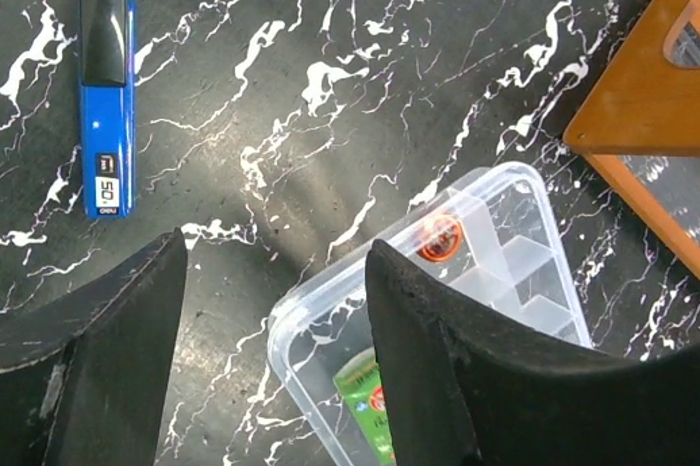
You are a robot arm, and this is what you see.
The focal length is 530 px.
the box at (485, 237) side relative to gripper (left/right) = right
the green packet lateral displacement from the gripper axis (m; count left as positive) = -0.040
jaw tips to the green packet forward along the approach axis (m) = 0.010
